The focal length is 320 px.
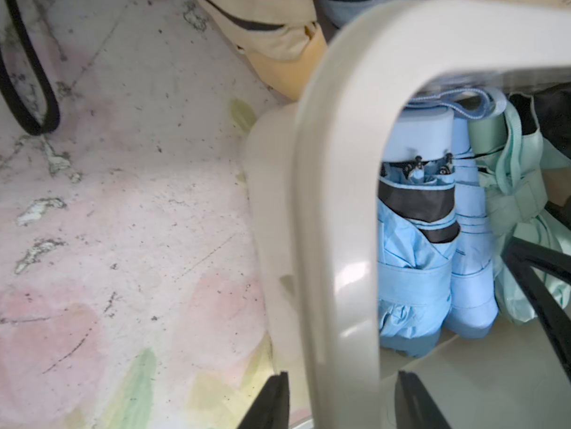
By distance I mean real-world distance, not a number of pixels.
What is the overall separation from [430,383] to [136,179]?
22.4 cm

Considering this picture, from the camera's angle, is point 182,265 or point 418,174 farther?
point 182,265

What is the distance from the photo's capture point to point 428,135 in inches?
6.20

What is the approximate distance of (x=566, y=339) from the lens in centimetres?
14.4

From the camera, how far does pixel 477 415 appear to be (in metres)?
0.186

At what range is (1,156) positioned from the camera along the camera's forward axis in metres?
0.157

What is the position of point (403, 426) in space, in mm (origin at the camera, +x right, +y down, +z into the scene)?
(31, 52, 79)

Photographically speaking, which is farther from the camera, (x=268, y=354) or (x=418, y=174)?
(x=268, y=354)

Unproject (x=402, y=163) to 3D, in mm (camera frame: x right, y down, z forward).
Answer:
(65, -26, 166)

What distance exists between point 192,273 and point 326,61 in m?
0.169

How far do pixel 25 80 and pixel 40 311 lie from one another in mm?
99

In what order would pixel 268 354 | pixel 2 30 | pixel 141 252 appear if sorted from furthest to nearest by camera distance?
pixel 268 354, pixel 141 252, pixel 2 30

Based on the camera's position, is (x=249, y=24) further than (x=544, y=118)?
No

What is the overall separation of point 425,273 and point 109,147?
0.591ft

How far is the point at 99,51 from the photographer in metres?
0.160

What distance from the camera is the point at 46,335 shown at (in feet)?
0.588

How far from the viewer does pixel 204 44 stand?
6.82 inches

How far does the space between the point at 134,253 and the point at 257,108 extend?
0.327 ft

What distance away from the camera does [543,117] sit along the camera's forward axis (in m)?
0.192

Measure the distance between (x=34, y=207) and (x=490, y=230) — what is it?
0.255 m

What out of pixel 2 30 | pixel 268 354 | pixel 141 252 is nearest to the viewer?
pixel 2 30

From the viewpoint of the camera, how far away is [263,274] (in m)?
0.212

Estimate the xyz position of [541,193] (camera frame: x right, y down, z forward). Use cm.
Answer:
(19.0, -1.5, 20.5)
